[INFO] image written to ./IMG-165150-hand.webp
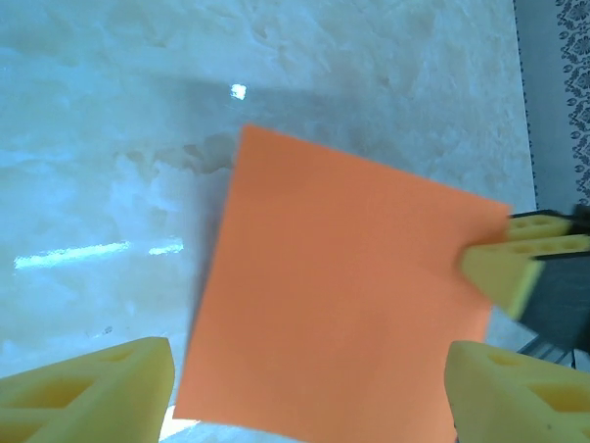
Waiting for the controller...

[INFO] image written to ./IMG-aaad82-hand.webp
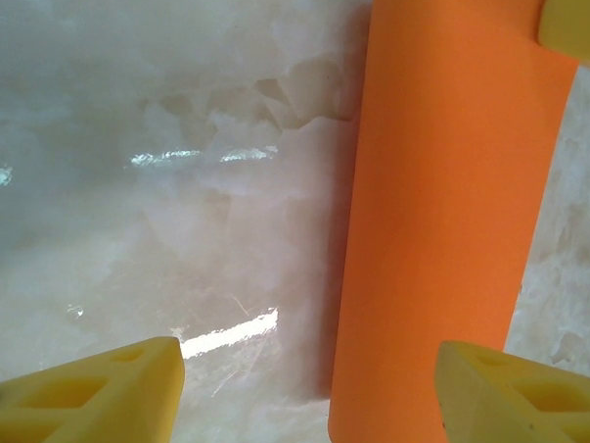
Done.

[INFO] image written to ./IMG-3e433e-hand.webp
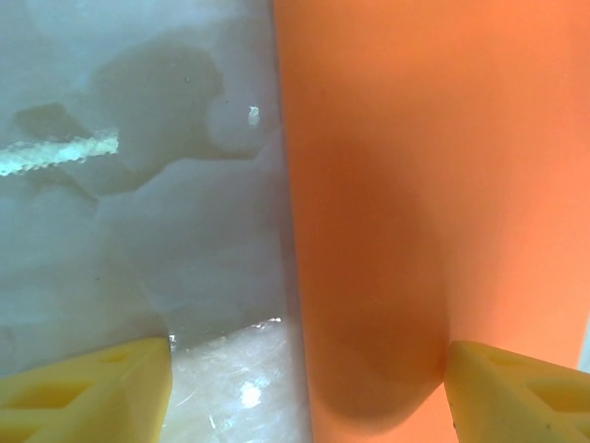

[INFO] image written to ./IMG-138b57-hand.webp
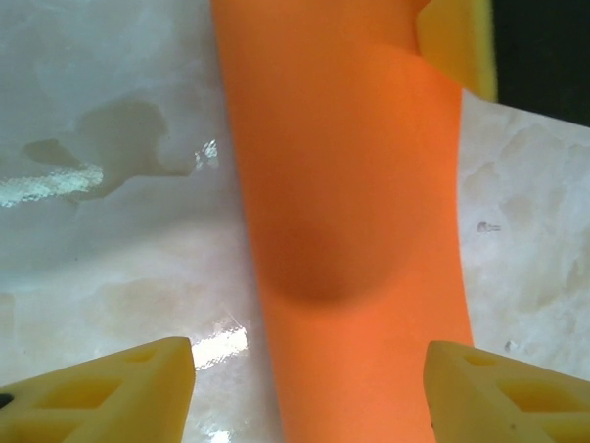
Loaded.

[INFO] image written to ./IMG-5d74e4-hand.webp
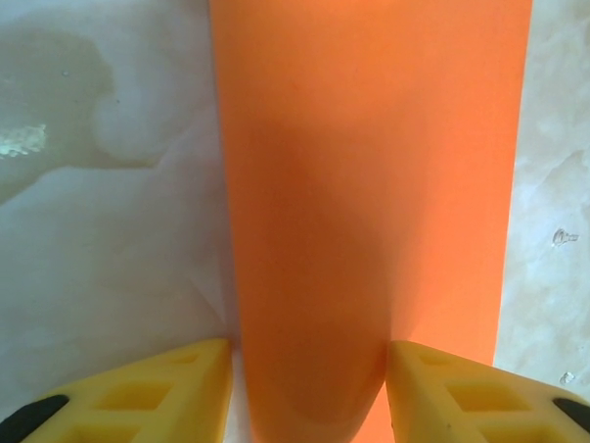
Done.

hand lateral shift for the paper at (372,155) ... Right by 1.5 cm.
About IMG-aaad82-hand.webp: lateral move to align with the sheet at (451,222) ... Right by 4.8 cm.
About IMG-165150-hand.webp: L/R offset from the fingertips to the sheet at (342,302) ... Right by 1.8 cm.
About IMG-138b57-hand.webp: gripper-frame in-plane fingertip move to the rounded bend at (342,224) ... Right by 1.2 cm / up by 0.6 cm.
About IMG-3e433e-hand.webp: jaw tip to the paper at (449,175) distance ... 5.8 cm.
